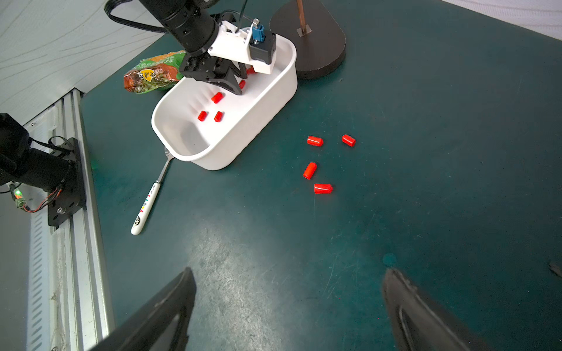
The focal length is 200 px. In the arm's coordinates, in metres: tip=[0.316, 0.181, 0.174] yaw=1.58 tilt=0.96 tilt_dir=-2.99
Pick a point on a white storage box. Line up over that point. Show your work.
White storage box: pixel (262, 99)
Going straight down, the gripper lands at: (313, 283)
Offset right in the image ≈ -0.055 m
Offset up in the image ≈ 0.223 m
Image right, in the arm's axes = (cos(yaw), sin(yaw)) = (cos(1.58), sin(1.58)) = (-0.009, 1.000)
Image up, in the arm's axes = (-sin(yaw), cos(yaw)) = (-1.000, -0.009)
Move = offset right * image right + offset up * image up = -0.055 * (-0.009, 1.000) + 0.223 * (-1.000, -0.009) = (-0.223, -0.057) m
Goal = tip + move = (0.316, 0.181) + (-0.223, -0.057) = (0.093, 0.124) m
Distance to move = sqrt((-0.223)^2 + (-0.057)^2) = 0.230 m
Lined up already (within 0.02 m)? 0.230 >= 0.02, so no
